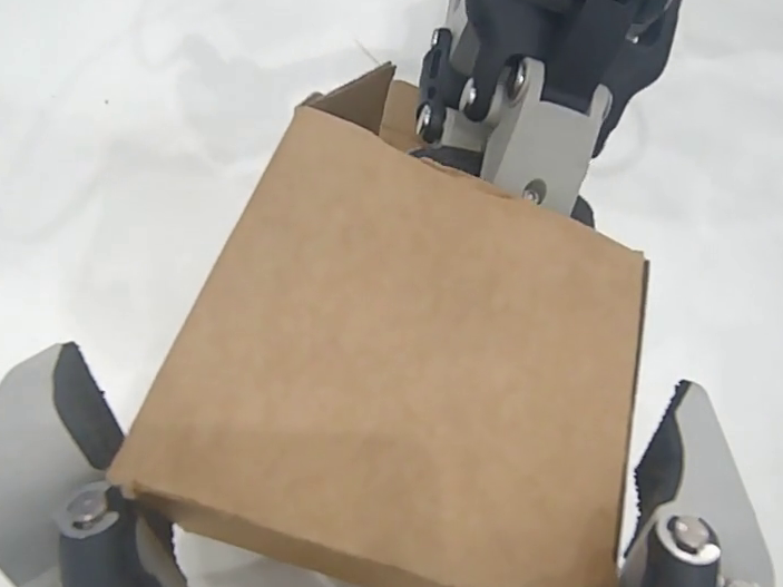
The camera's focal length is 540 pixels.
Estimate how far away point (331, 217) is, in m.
0.102
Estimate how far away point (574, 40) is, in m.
0.106
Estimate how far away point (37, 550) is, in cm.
7.5
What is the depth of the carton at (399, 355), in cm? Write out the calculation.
Physical span ≈ 8.3 cm
Opposite edges: (217, 260), (625, 474)
Apparent span = sqrt((625 - 217)^2 + (474 - 260)^2) = 461 px
Distance from the camera = focal length * physical span / apparent span = 540 * 8.3 / 461 = 9.7 cm
